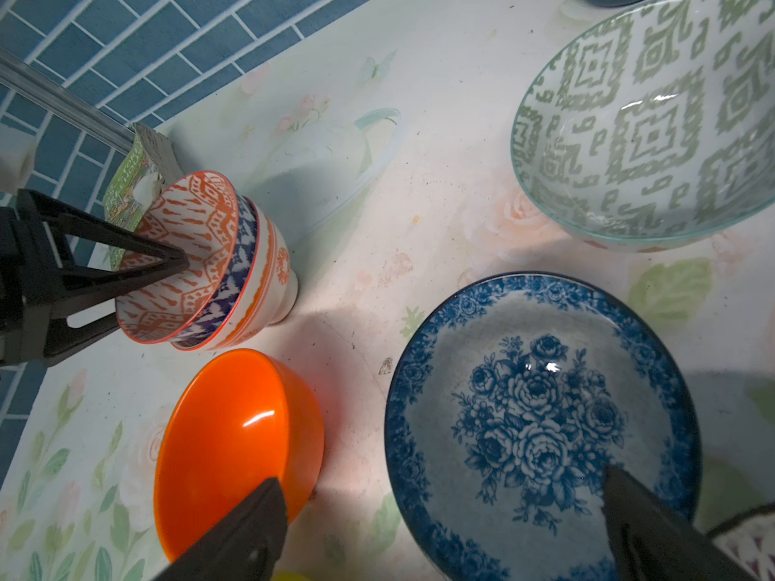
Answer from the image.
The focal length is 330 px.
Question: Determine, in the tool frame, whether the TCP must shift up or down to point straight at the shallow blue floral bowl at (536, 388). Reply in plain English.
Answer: In gripper coordinates, pointing straight at the shallow blue floral bowl at (536, 388) requires the gripper to move down.

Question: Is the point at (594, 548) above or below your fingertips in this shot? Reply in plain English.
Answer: In the shot, the point at (594, 548) is below the fingertips.

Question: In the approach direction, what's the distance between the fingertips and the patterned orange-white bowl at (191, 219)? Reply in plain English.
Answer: The axial distance from the jaws to the patterned orange-white bowl at (191, 219) is 18.9 cm.

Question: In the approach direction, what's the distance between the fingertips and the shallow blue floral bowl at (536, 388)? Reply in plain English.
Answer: The axial distance from the jaws to the shallow blue floral bowl at (536, 388) is 7.2 cm.

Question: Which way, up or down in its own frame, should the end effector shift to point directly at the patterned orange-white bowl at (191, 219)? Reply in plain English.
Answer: For pointing at the patterned orange-white bowl at (191, 219), the required vertical shift in the gripper's own frame is up.

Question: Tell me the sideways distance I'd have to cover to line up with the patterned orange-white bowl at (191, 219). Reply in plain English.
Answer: The sideways correction needed to align the end effector with the patterned orange-white bowl at (191, 219) is 19.3 cm left.

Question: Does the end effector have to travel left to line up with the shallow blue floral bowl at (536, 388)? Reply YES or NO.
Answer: NO

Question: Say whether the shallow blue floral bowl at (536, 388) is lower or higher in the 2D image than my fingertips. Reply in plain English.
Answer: In the 2D image, the shallow blue floral bowl at (536, 388) appears higher than the fingertips.

